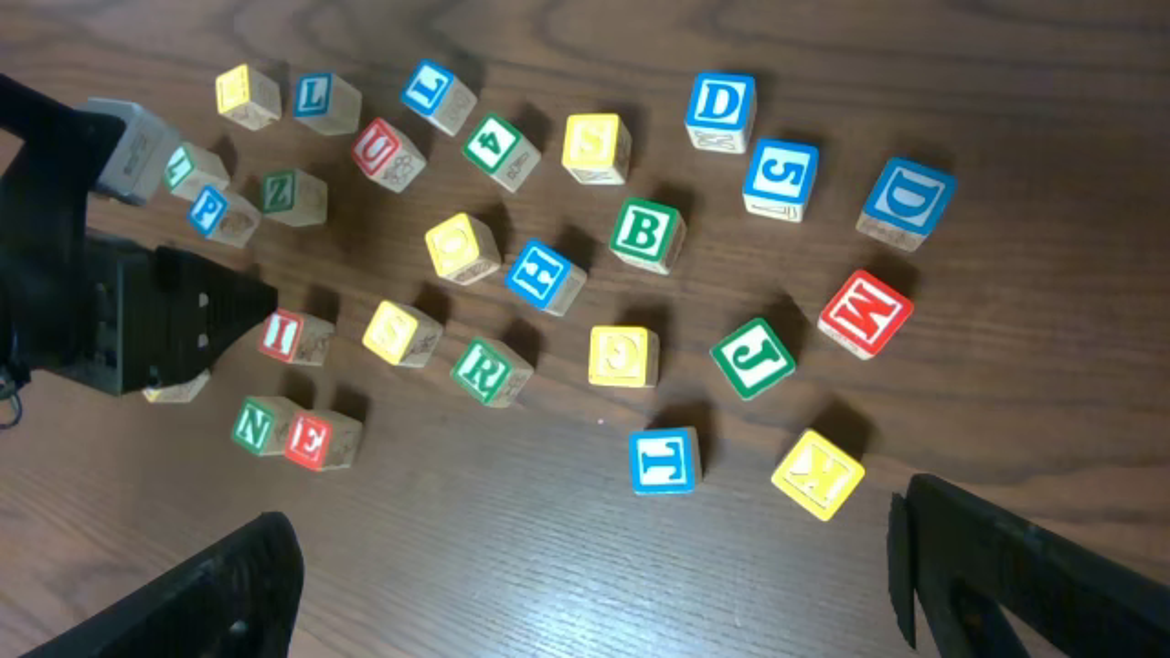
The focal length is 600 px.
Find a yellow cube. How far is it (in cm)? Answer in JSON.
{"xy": [818, 474], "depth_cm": 26.7}
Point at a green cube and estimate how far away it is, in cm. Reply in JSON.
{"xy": [648, 236], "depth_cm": 30.8}
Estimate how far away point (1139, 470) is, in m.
0.252
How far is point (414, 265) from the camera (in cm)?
38.9
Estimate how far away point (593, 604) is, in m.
0.323
